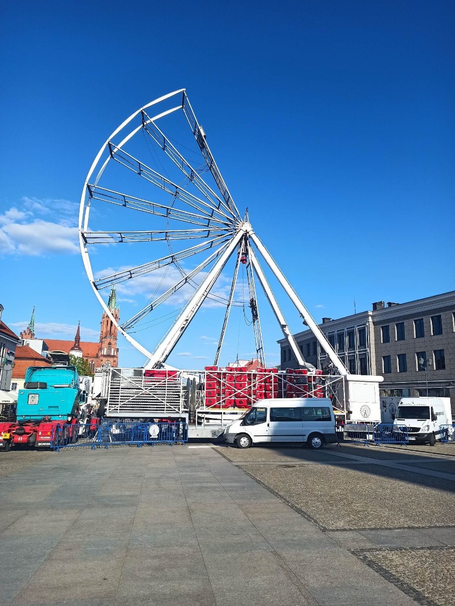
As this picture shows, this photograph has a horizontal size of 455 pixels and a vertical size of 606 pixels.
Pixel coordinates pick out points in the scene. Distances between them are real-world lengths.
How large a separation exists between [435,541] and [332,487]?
4718 mm

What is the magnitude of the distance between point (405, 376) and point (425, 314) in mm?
7056

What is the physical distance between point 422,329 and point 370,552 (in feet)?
150

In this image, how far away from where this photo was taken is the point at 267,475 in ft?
46.3

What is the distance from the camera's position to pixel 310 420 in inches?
893

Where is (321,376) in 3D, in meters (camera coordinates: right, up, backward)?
(5.54, -4.32, -27.66)

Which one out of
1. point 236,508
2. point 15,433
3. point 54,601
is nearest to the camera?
point 54,601

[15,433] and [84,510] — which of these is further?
[15,433]

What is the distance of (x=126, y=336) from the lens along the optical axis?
87.9 ft

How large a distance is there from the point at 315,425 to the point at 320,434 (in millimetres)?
492

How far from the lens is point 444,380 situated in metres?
45.6

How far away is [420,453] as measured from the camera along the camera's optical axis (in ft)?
72.7

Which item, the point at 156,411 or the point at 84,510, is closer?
the point at 84,510

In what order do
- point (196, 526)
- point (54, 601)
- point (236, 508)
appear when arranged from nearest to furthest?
point (54, 601) < point (196, 526) < point (236, 508)

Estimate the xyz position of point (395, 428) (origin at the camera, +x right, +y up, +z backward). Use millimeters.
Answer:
(10036, -7476, -27891)

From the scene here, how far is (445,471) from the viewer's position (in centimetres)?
1599

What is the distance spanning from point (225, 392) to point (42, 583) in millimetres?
20091

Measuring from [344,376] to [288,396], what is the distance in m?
3.46

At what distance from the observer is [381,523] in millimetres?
8578

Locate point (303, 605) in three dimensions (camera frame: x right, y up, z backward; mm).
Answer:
(820, -3281, -5082)

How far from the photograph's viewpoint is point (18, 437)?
20.0m

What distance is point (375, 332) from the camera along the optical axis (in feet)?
180

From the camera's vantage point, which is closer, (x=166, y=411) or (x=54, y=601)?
(x=54, y=601)
